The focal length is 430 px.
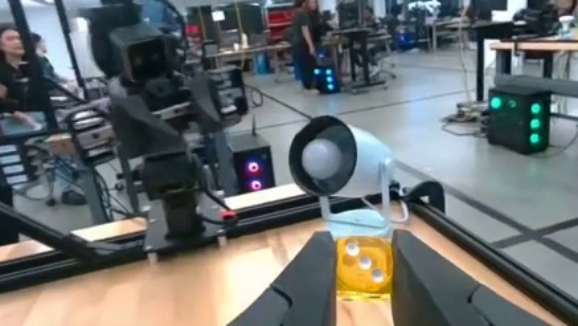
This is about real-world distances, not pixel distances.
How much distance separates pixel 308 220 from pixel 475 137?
11.390ft

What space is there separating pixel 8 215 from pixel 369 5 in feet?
16.660

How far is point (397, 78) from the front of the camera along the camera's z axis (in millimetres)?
5654

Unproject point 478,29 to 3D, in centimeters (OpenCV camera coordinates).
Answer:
(164.5, -115.5, 364.4)

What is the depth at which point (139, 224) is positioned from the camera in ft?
2.552

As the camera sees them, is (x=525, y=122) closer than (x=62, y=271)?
No

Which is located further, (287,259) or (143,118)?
(287,259)

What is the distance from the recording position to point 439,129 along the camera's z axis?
4.119 meters

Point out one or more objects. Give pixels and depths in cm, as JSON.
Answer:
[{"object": "small yellow die", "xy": [364, 271], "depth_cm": 9.3}]

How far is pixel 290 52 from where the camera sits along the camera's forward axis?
204.34 inches

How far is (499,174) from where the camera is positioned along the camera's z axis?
9.334 feet

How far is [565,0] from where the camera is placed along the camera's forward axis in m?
3.455

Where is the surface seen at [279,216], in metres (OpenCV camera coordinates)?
(-0.014, 0.089, 0.712)

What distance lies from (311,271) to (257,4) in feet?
17.037

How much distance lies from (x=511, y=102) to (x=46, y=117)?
9.792 ft

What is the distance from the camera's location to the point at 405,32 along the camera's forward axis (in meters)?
5.207

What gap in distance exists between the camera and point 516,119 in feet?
10.229

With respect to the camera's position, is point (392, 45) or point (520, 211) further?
point (392, 45)
